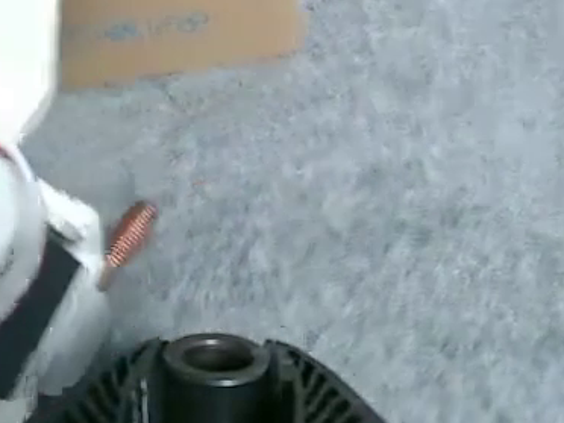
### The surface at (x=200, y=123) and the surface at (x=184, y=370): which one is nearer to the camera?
The surface at (x=184, y=370).

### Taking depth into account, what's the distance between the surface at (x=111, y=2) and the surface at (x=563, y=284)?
16.3 centimetres.

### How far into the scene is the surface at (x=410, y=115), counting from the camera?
23.8 centimetres.

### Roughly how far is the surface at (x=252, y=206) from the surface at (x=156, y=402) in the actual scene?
11.3 centimetres.

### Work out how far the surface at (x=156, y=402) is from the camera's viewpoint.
11.1 centimetres.

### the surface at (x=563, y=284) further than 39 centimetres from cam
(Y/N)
N.

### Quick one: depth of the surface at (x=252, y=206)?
21.9 centimetres.

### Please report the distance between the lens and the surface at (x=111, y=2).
21.9 centimetres.

